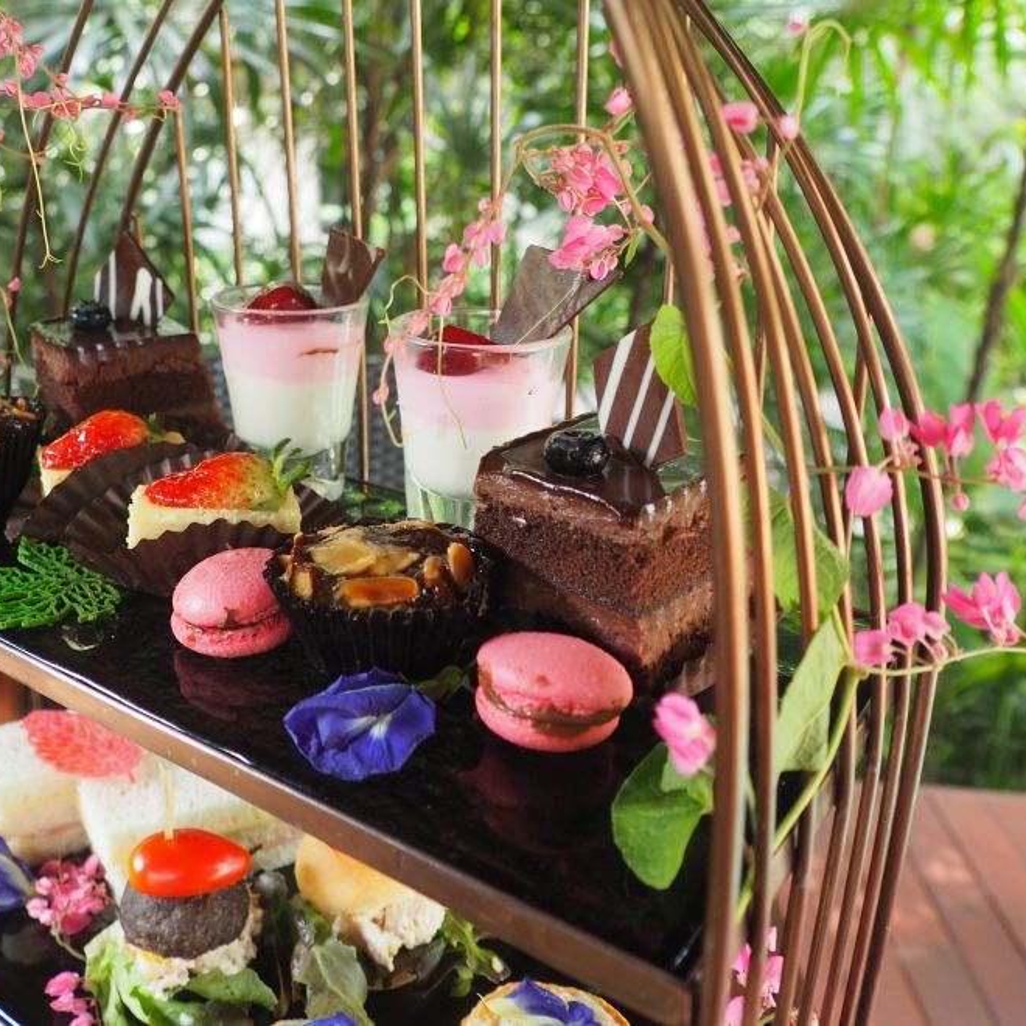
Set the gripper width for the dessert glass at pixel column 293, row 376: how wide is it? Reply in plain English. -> I'd say 4.2 cm.
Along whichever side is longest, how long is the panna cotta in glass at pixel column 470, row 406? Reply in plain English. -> Around 6.5 cm, longest side.
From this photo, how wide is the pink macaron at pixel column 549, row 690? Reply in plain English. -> Close to 3.5 cm.
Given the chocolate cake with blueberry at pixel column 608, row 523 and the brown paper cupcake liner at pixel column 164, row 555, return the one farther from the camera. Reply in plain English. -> the brown paper cupcake liner
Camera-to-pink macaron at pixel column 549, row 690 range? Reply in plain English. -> It's roughly 38.2 cm from the lens.
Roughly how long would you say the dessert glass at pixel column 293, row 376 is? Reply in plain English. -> It's 6.6 cm long.
